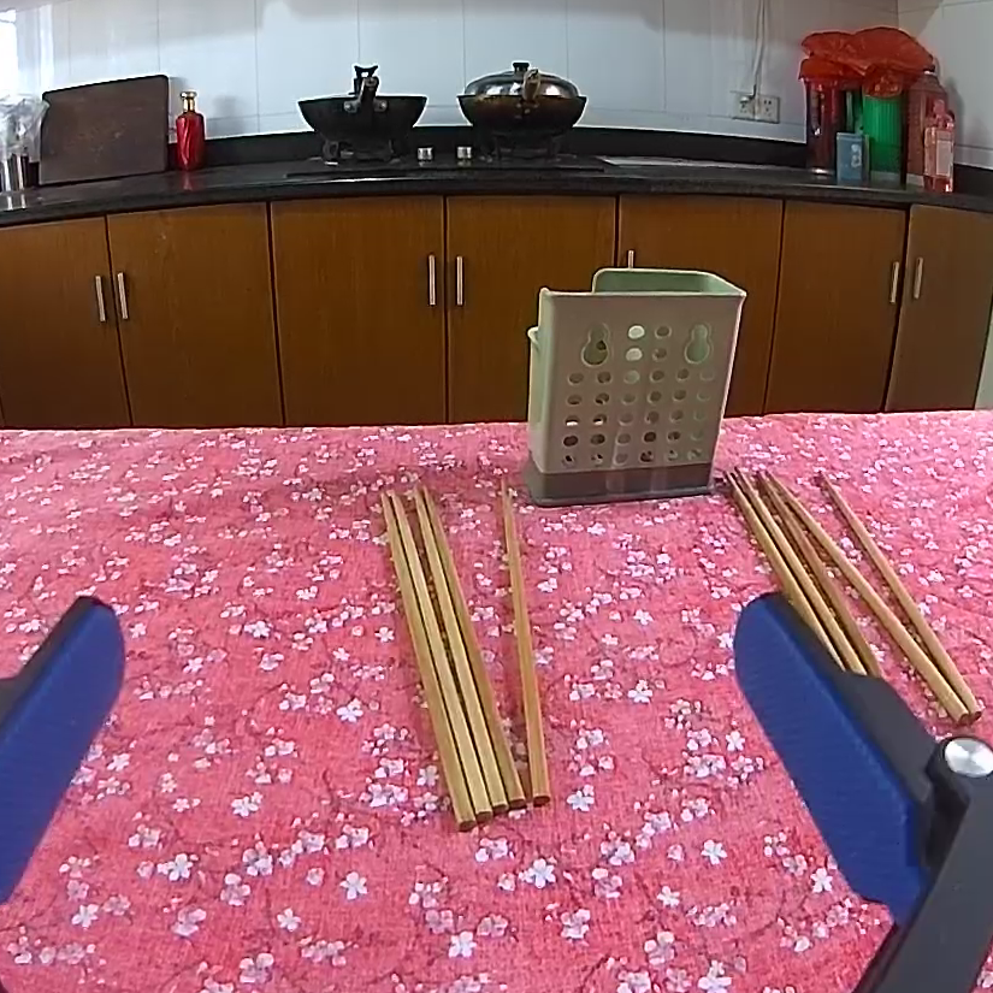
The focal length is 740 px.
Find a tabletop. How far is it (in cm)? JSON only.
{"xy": [222, 832], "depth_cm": 23.6}
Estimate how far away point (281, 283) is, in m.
1.596
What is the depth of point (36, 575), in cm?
39.0
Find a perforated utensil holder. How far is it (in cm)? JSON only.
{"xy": [625, 392], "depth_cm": 45.7}
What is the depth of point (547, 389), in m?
0.455
